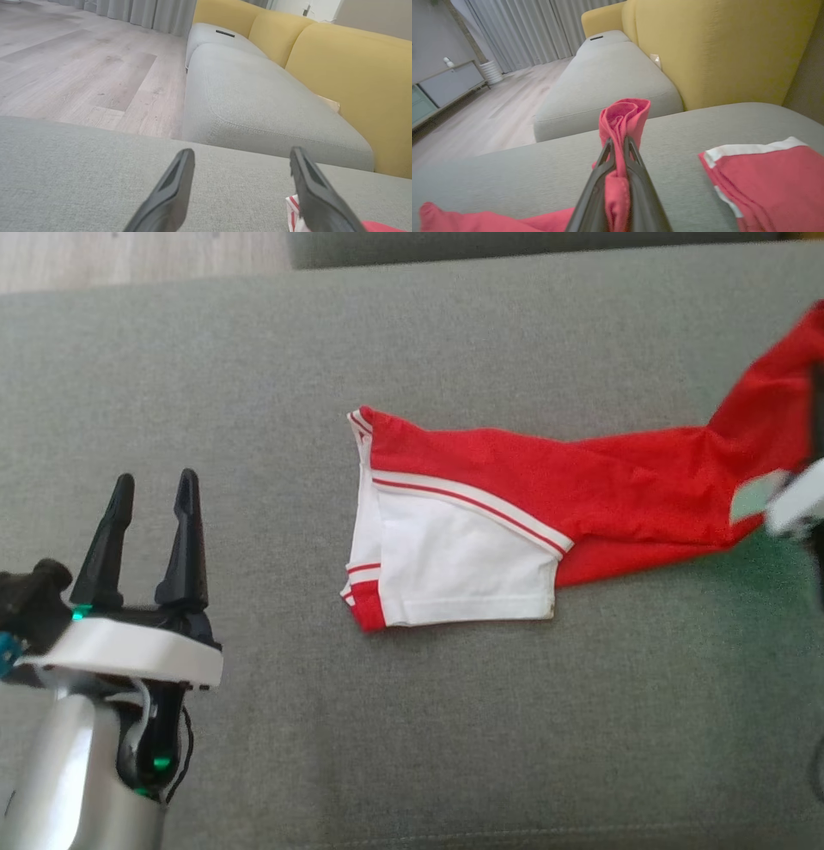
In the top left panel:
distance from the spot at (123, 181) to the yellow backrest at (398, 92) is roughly 0.842 metres
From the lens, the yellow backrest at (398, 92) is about 0.719 metres away.
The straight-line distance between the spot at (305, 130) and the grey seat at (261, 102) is 0.149 metres.
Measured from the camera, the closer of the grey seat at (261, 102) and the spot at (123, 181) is the spot at (123, 181).
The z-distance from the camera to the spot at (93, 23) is 2.924 metres.
